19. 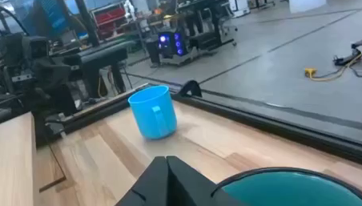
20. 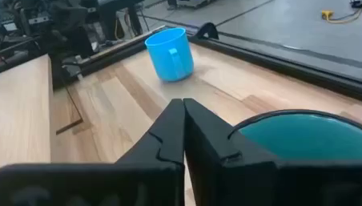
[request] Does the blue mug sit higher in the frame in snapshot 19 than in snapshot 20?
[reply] no
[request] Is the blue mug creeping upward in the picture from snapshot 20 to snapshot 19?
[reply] no
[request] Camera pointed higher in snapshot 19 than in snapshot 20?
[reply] yes
